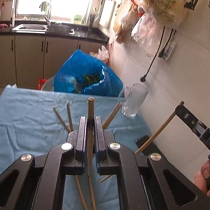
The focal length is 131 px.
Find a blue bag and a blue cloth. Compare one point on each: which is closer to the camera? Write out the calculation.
Blue bag: at (88, 78), depth ≈ 94.3 cm
Blue cloth: at (23, 129), depth ≈ 41.5 cm
Comparison: 41.5 < 94.3
Answer: blue cloth
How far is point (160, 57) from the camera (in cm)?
64.9
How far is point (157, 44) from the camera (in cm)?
66.1
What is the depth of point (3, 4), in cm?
130.9
